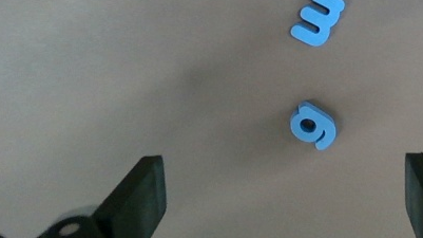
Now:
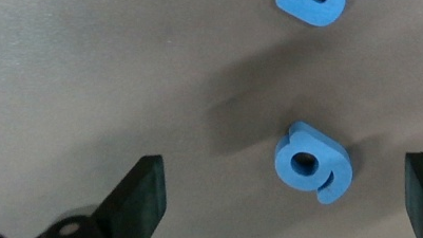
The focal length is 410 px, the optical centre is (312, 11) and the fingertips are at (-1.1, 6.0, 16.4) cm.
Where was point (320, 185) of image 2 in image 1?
[317, 138]
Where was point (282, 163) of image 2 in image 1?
[294, 125]
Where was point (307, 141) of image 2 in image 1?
[309, 112]
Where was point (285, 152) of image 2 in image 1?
[296, 119]
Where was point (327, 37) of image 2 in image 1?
[320, 51]
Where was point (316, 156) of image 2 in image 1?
[315, 121]
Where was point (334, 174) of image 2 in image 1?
[325, 131]
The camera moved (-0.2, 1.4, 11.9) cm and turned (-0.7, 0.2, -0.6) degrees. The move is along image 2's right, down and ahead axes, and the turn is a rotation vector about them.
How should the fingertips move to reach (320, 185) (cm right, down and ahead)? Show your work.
Match in image 1: (317, 138)
Lens distortion: small
Corrected for the turn = (317, 138) rotated by (0.7, -0.2, 0.6) degrees = (314, 133)
Parallax in y = 133 - 185 = -52 px
Pixels from centre = 133 - 11 = 122 px
Depth = (focal length * move down - pixels from centre * move ahead) / parallax = (410 * 1.4 - 122 * 11.9) / (-52) = (574 - 1451.8) / (-52) = -877.8 / (-52) = 16.9 cm
Right of the camera = (x - centre x) * depth / focal length = (320 - 312) * 16.9 / 410 = 0.3 cm
Down from the camera = (y - centre y) * depth / focal length = (185 - 11) * 16.9 / 410 = 7.2 cm
Offset = (right, down, depth) - fingertips = (0.3, 7.2, 16.9) - (-1.1, 6.0, 16.4) = (1.4, 1.2, 0.5) cm
Is that point where the fingertips would close? maybe
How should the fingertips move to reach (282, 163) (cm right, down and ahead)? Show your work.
Match in image 1: (294, 125)
Lens distortion: small
Corrected for the turn = (294, 125) rotated by (0.7, -0.2, 0.6) degrees = (291, 119)
Parallax in y = 119 - 163 = -44 px
Pixels from centre = 119 - 11 = 108 px
Depth = (focal length * move down - pixels from centre * move ahead) / parallax = (410 * 1.4 - 108 * 11.9) / (-44) = (574 - 1285.2) / (-44) = -711.2 / (-44) = 16.2 cm
Right of the camera = (x - centre x) * depth / focal length = (282 - 312) * 16.2 / 410 = -1.2 cm
Down from the camera = (y - centre y) * depth / focal length = (163 - 11) * 16.2 / 410 = 6.0 cm
Offset = (right, down, depth) - fingertips = (-1.2, 6.0, 16.2) - (-1.1, 6.0, 16.4) = (-0.1, 0.0, -0.2) cm
Is that point where the fingertips would close? yes
